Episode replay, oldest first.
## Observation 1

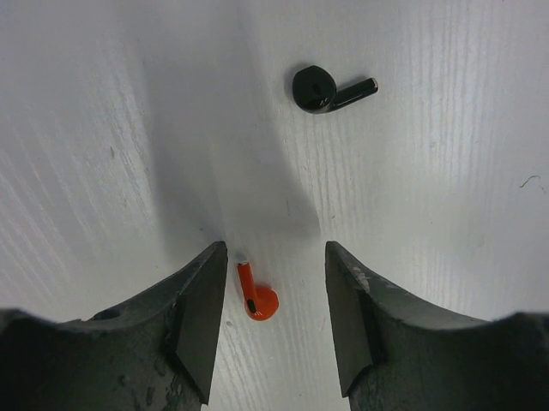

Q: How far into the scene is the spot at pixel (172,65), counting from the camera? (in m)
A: Around 0.112 m
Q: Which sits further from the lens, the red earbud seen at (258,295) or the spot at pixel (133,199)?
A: The red earbud seen at (258,295)
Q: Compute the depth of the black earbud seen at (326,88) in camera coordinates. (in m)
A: Around 0.118 m
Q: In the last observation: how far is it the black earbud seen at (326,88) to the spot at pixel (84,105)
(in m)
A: Around 0.083 m
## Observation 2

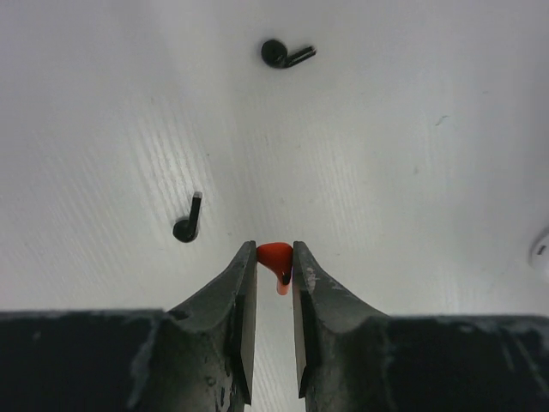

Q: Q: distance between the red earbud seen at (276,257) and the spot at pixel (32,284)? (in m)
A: Around 0.190 m
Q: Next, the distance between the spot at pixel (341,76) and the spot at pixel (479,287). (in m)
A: Around 0.215 m
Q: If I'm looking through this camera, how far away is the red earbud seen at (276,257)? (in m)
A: Around 0.143 m
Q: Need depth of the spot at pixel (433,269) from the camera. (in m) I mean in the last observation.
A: Around 0.271 m
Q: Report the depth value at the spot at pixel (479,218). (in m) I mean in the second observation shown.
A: Around 0.261 m
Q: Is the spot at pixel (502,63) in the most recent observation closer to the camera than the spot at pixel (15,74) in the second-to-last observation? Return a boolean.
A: False
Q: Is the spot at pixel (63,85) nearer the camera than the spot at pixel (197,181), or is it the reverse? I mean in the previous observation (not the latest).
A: The spot at pixel (63,85)
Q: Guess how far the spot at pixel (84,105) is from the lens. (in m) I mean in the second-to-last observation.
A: Around 0.113 m
